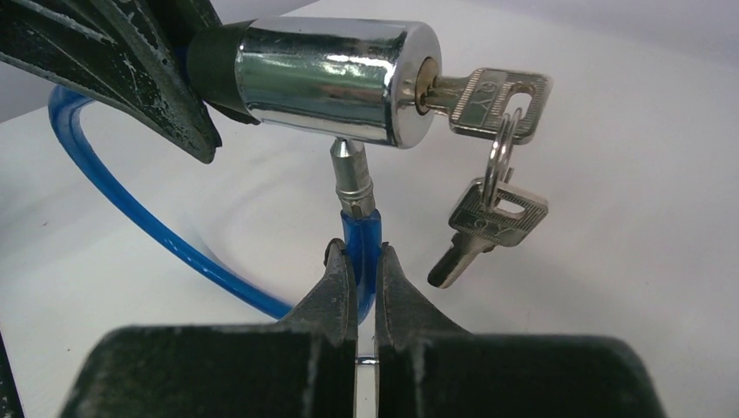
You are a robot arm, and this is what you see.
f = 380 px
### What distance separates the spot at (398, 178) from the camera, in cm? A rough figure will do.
approximately 35 centimeters

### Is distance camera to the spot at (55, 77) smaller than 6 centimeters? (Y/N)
N

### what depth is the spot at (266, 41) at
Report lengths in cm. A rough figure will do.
approximately 8 centimeters

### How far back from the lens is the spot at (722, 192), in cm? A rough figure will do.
approximately 31 centimeters

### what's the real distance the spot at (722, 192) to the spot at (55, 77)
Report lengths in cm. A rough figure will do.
approximately 44 centimeters

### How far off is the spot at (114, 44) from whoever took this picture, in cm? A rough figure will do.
approximately 10 centimeters

